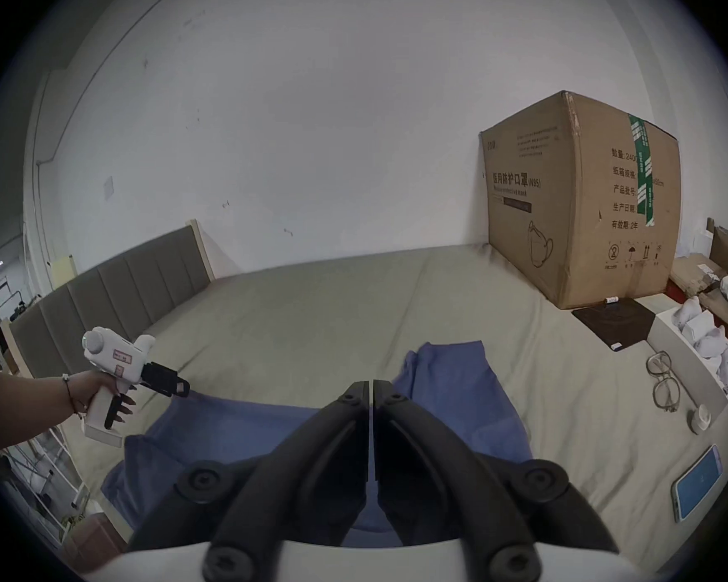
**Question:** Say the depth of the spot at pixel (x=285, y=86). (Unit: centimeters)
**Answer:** Approx. 77.5 cm.

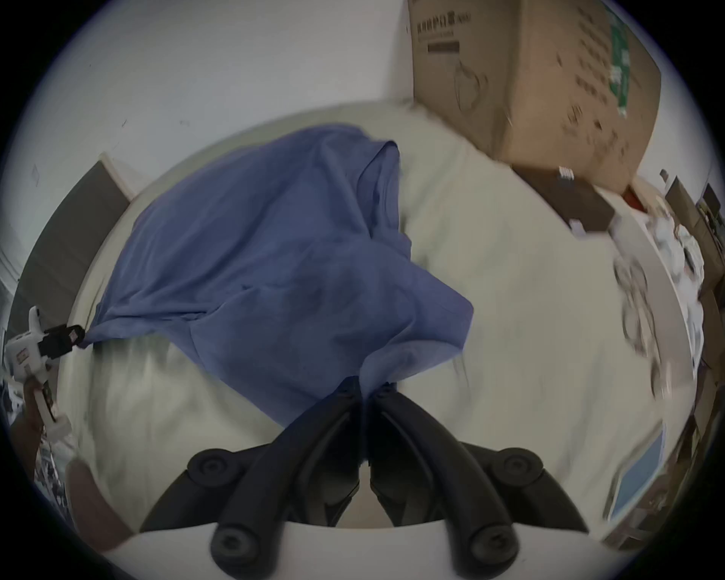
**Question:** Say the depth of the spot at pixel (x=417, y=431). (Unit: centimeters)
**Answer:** Approx. 6.0 cm.

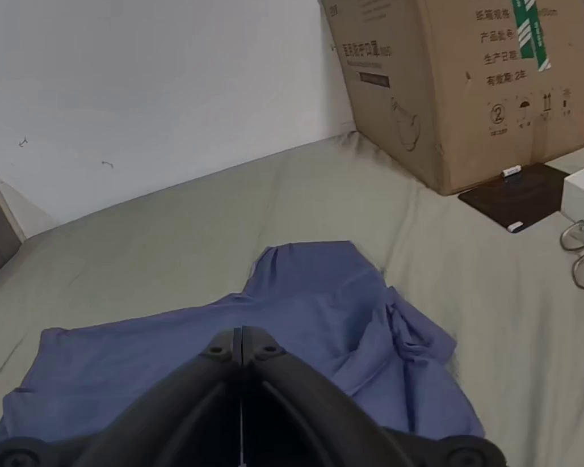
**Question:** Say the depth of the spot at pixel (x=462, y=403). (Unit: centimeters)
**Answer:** Approx. 26.4 cm.

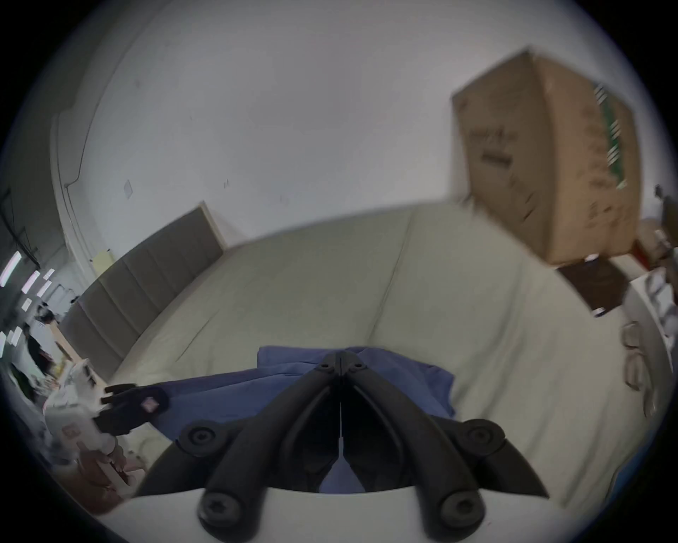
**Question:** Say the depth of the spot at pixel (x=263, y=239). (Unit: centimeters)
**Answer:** Approx. 111.5 cm.

